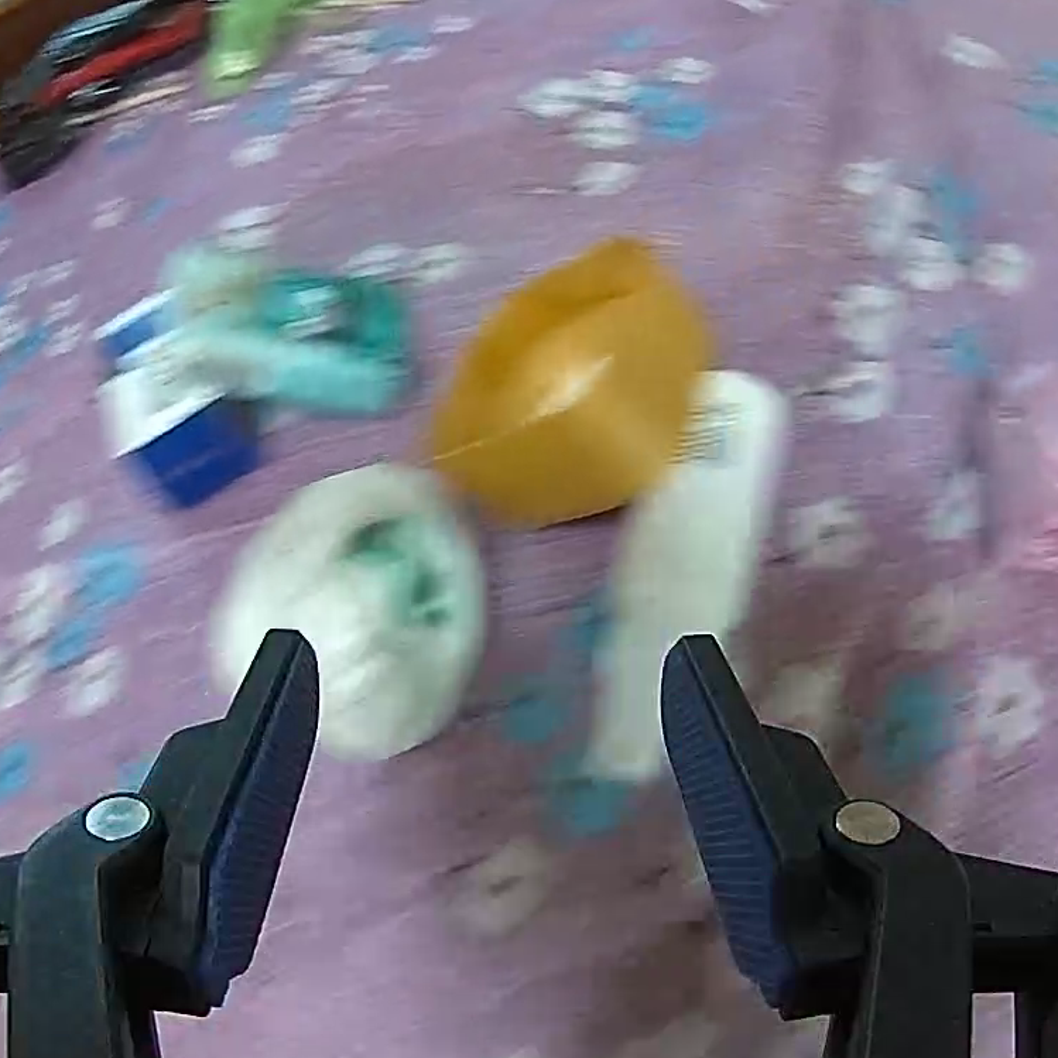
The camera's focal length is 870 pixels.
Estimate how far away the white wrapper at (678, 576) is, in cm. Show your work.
True span: about 3.2 cm
Opposite edges: (614, 558), (751, 597)
Span in the image = sqrt((751 - 614)^2 + (597 - 558)^2) = 142 px
Depth = focal length * true span / span in the image = 870 * 3.2 / 142 = 19.6 cm
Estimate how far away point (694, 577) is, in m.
0.179
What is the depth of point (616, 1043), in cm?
14.1
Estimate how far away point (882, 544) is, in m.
0.193
